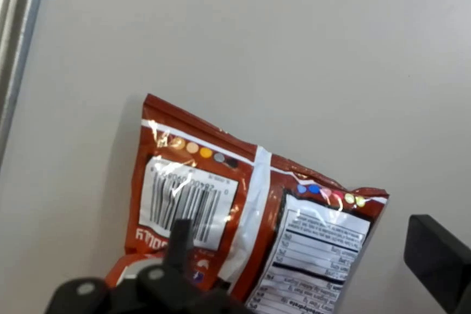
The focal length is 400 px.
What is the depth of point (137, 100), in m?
0.195
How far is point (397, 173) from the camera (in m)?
0.214
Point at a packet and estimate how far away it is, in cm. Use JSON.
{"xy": [283, 225], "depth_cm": 18.4}
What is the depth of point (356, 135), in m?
0.207
